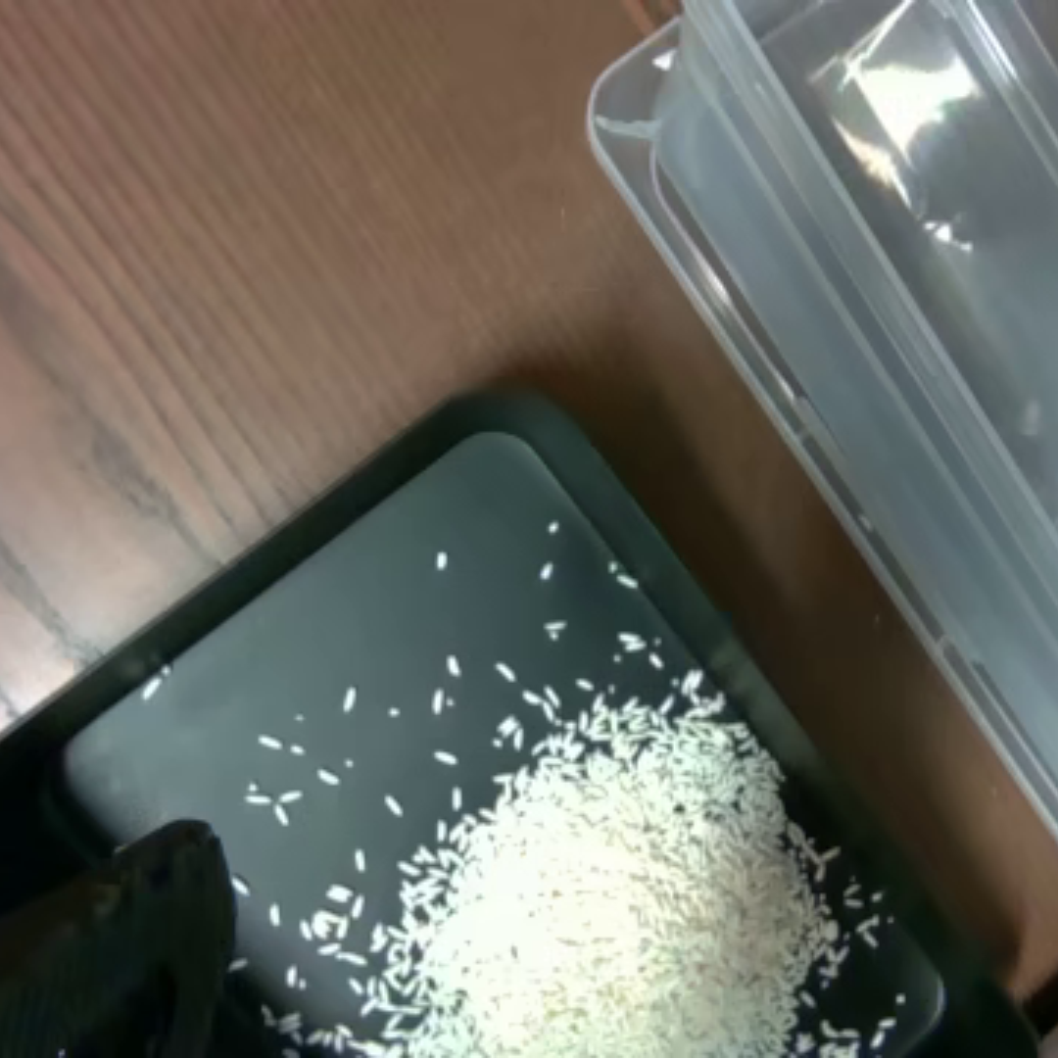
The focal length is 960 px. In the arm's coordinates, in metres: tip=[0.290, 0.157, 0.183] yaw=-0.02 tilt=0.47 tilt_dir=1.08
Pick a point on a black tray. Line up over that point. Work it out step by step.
Black tray: pixel (492, 489)
Where the gripper would land: (492, 619)
Offset right in the image ≈ 0.000 m
Offset up in the image ≈ 0.039 m
Image right, in the arm's axes = (cos(yaw), sin(yaw)) = (cos(-0.02), sin(-0.02)) = (1.000, -0.020)
Image up, in the arm's axes = (-sin(yaw), cos(yaw)) = (0.020, 1.000)
Move = offset right × image right + offset up × image up = 0.000 × (1.000, -0.020) + 0.039 × (0.020, 1.000) = (0.001, 0.039) m
Target = tip + move = (0.290, 0.157) + (0.001, 0.039) = (0.291, 0.196) m
Distance to move = √(0.001² + 0.039²) = 0.039 m
Already lined up (within 0.02 m)? 0.039 ≥ 0.02, so no
